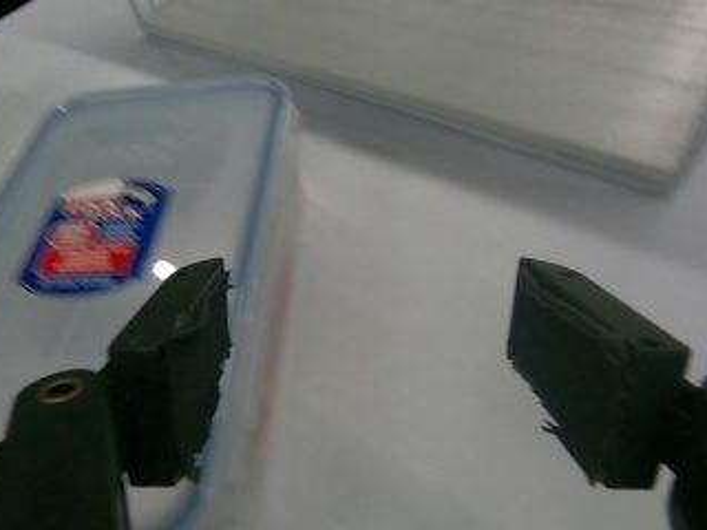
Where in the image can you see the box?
(93,288)

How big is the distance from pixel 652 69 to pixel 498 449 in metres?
0.24

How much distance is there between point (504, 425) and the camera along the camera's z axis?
197 millimetres

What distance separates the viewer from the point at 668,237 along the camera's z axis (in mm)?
237

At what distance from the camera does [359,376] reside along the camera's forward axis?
214 mm

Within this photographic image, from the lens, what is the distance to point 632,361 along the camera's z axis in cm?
6.9

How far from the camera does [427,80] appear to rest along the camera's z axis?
0.30 m

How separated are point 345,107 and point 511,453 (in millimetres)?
229

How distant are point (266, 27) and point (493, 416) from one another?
32.2 cm

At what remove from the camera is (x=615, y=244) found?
23.8 centimetres

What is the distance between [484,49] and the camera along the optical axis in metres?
0.32

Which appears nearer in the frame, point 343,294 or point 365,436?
point 365,436

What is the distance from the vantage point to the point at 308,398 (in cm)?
21.1

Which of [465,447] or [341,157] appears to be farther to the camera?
[341,157]

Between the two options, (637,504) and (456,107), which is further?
(456,107)

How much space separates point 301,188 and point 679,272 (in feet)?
0.64

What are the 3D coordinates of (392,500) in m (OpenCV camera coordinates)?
(0.015, 0.090, 0.185)

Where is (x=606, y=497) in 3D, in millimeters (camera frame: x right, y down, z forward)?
(92, 85, 179)
